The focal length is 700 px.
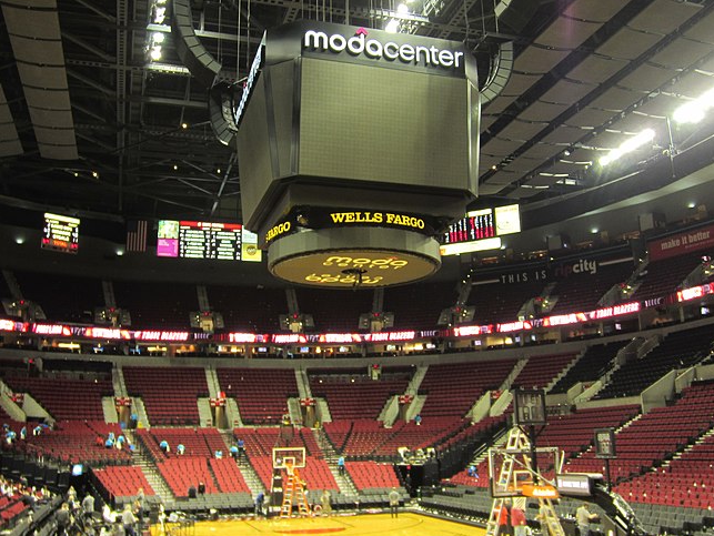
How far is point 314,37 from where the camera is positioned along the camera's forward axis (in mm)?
10668

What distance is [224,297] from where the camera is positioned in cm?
4551

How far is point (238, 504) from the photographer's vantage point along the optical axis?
94.1 feet

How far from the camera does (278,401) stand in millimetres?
40965

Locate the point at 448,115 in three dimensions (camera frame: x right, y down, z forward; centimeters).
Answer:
(144, -241, 1112)

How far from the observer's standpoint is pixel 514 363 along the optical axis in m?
41.2

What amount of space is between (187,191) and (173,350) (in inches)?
435

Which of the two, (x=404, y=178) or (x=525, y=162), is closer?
(x=404, y=178)

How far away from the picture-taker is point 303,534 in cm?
2324

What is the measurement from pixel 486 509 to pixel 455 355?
18.6 metres

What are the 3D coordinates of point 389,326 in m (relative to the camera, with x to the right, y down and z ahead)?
(2.02, 3.72, 44.53)

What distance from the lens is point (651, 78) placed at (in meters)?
20.9

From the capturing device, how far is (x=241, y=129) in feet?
41.3

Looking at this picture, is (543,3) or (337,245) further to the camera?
(543,3)

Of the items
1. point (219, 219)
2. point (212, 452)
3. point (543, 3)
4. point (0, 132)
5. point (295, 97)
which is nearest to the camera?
point (295, 97)

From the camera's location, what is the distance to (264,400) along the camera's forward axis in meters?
40.8

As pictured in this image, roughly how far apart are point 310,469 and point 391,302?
16.3 metres

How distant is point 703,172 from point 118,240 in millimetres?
31363

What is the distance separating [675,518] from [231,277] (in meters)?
32.5

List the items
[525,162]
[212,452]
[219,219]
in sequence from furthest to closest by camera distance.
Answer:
[219,219], [212,452], [525,162]

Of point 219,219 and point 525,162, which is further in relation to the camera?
point 219,219

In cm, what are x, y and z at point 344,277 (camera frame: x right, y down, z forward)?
(-23, 19, 1306)

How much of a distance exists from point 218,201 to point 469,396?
57.8 ft
